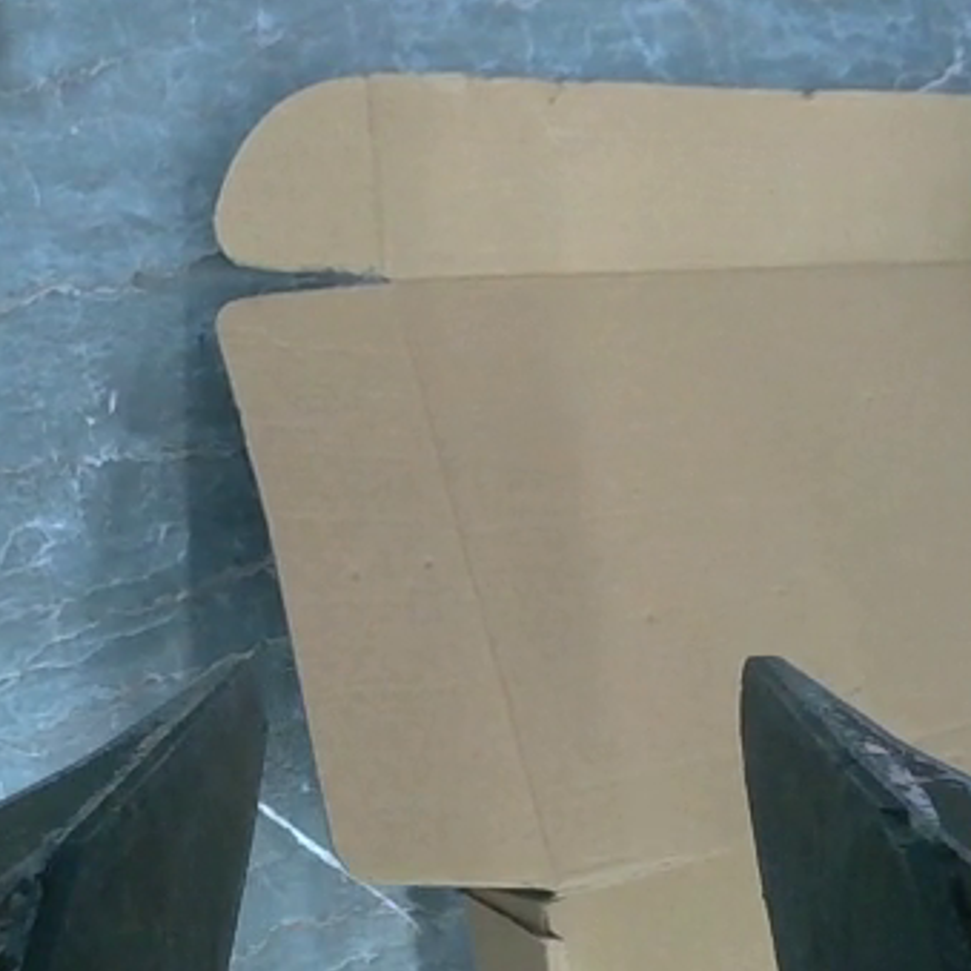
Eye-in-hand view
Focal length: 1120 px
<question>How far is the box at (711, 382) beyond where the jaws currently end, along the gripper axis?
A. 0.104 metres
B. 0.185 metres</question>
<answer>B</answer>
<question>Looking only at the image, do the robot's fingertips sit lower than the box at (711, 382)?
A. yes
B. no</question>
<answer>A</answer>
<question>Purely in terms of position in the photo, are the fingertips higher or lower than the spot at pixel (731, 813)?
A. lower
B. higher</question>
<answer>B</answer>
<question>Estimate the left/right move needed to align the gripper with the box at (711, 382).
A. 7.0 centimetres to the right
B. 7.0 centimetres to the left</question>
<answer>A</answer>
